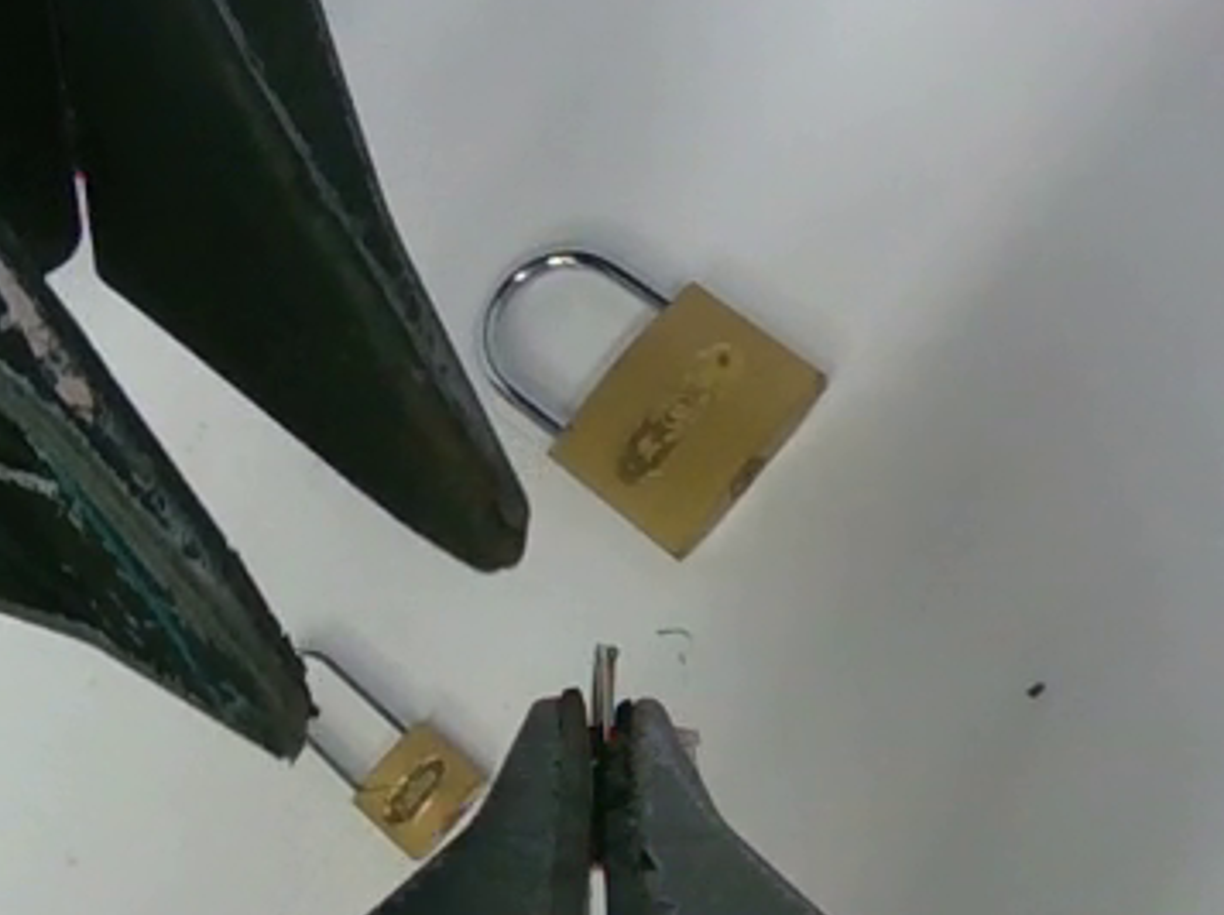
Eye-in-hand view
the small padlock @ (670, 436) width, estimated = 0.06 m
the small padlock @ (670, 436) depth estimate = 0.42 m
